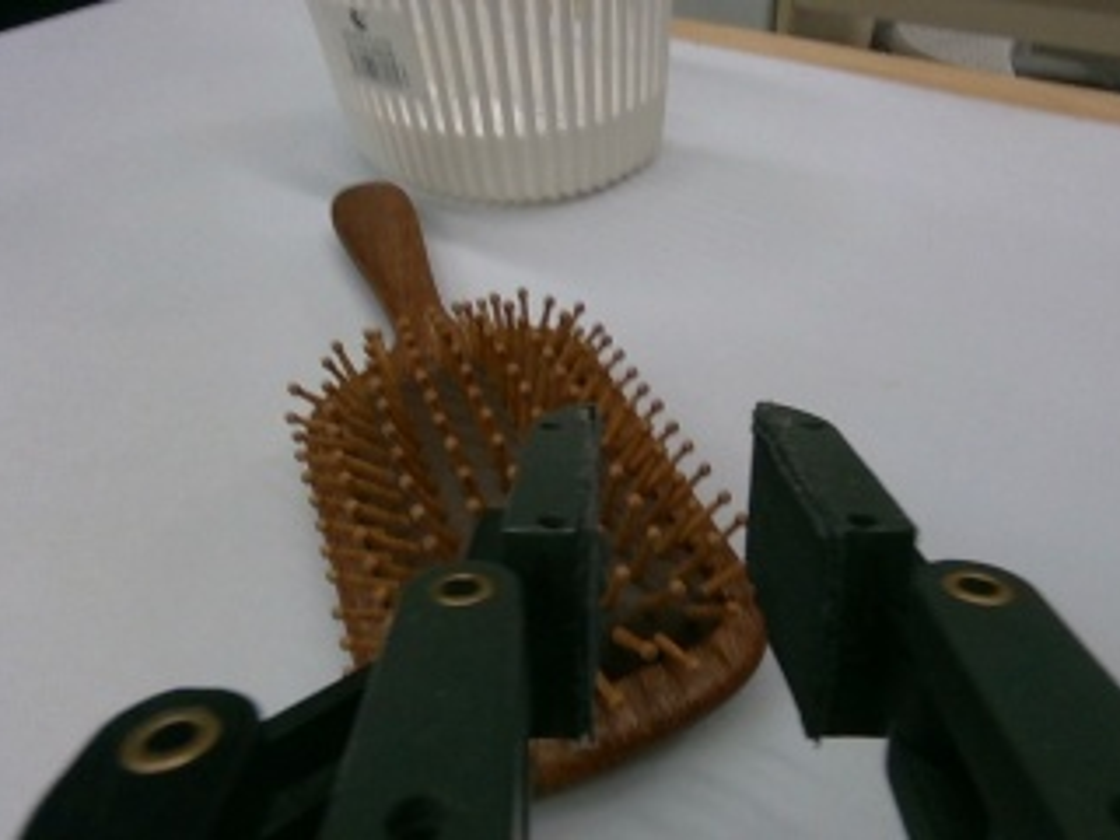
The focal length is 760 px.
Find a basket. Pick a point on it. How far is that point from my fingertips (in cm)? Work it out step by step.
Where the fingertips would meet: at (670, 463), depth ≈ 11.2 cm
Basket: at (502, 89), depth ≈ 27.0 cm
Forward = object depth - fingertip depth = 27.0 - 11.2 = 15.8 cm
Right of the fingertips ≈ -4.7 cm
Down from the fingertips ≈ -12.4 cm
Distance = sqrt(forward^2 + right^2 + down^2) = sqrt(15.8^2 + (-4.7)^2 + (-12.4)^2) = 20.6 cm
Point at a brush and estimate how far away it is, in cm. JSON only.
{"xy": [432, 435], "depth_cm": 19.5}
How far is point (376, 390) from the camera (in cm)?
20.0
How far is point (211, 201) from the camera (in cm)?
32.2
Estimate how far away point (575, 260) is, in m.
0.280
